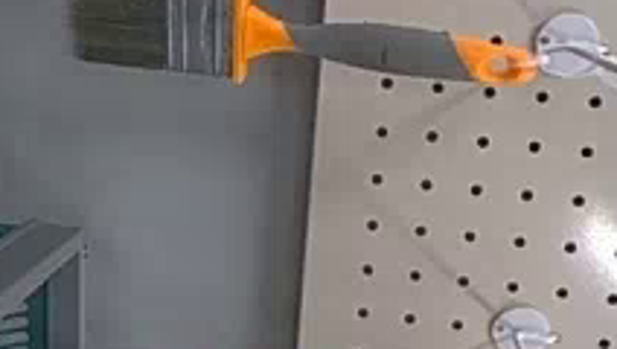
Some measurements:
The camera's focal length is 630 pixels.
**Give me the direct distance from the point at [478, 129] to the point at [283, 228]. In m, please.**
Roughly 0.142 meters in a straight line.

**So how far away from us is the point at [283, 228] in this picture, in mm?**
Its depth is about 423 millimeters.

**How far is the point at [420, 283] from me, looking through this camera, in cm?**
That's 39.6 centimeters.

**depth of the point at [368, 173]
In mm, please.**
Approximately 380 millimeters.

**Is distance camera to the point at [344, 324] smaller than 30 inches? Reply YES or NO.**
YES.

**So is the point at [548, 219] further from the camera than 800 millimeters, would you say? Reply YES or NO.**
NO.

